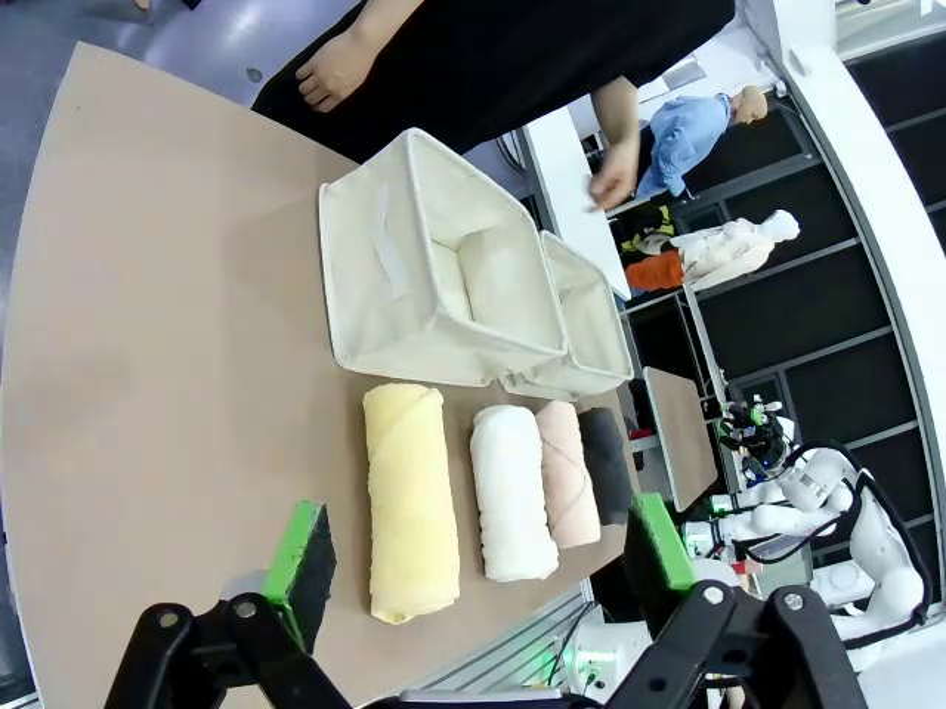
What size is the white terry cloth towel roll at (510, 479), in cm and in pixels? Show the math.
Real size: about 20.3 cm
Edges: (502, 405), (523, 578)
Apparent size = sqrt((523 - 502)^2 + (578 - 405)^2) = 174 px
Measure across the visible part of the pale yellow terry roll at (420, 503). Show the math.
Real size: about 7.2 cm
Edges: (371, 505), (451, 502)
Apparent size = sqrt((451 - 371)^2 + (505 - 502)^2) = 80 px
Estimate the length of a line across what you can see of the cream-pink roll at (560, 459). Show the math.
Real size: about 20.9 cm
Edges: (548, 403), (578, 543)
Apparent size = sqrt((578 - 548)^2 + (543 - 403)^2) = 143 px
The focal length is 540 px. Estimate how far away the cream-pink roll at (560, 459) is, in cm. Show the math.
Depth = focal length * real size / apparent size = 540 * 20.9 / 143 = 78.9 cm
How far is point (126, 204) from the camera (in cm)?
35.6
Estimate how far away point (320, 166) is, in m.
0.580
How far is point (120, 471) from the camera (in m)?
0.299
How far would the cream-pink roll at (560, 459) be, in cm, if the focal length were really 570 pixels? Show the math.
Depth = focal length * real size / apparent size = 570 * 20.9 / 143 = 83.3 cm
